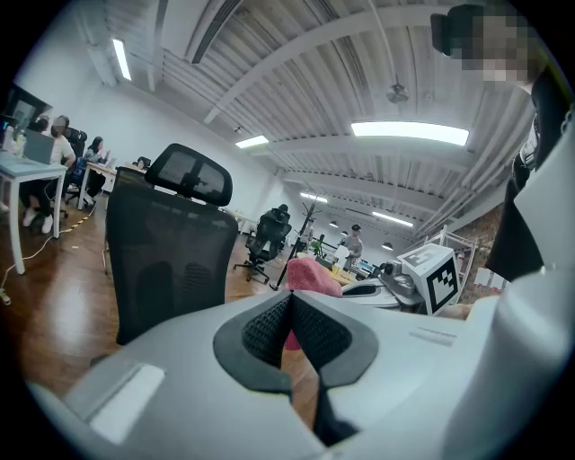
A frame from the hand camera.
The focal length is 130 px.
the surface at (272,174) depth (feet): 16.2
farther of the surface at (240,199) and the surface at (210,238): surface at (240,199)
camera range to the surface at (276,247) (feet): 7.2
estimated depth of the surface at (190,305) (feet): 1.3
